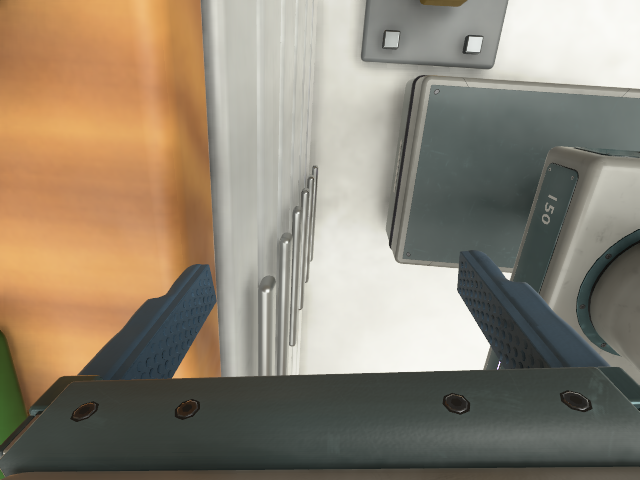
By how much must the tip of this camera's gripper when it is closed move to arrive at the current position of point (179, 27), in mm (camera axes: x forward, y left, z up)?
(1, 70, 114)

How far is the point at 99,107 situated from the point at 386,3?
0.913 m

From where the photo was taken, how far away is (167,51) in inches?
6.19

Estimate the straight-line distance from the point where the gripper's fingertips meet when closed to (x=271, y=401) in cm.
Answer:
9.6

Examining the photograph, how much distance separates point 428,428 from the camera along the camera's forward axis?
2.39 inches

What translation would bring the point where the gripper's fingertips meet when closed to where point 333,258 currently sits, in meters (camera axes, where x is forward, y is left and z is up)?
(1.009, -0.038, -0.044)

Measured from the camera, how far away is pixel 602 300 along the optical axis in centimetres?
35.3

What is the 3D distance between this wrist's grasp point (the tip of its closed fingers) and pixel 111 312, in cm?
13.2

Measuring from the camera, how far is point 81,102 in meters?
0.160

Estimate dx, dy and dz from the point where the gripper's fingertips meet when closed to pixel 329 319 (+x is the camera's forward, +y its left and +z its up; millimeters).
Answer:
(1099, -28, -264)

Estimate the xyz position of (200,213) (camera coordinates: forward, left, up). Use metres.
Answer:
(0.209, 0.070, 0.015)

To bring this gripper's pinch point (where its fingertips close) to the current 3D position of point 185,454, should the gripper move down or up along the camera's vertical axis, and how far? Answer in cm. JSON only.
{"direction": "down", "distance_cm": 1.9}

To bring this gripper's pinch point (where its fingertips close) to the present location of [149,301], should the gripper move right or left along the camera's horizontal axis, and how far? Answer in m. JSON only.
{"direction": "left", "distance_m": 0.069}

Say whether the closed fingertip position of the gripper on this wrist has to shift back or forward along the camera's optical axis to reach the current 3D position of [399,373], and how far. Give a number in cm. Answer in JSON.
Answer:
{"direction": "back", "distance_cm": 9.0}

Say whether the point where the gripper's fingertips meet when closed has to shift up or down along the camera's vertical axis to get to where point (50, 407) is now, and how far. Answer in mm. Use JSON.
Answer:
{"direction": "down", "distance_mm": 17}

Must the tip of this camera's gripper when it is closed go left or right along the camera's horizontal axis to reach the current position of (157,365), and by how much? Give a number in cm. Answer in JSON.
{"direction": "left", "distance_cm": 5.8}

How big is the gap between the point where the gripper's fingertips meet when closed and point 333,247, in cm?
99.5

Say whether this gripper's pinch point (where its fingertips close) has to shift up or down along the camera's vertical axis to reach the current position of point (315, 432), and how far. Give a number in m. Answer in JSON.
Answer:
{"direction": "down", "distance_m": 0.016}

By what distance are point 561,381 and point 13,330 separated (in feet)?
0.886

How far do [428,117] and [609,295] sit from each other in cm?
52.0
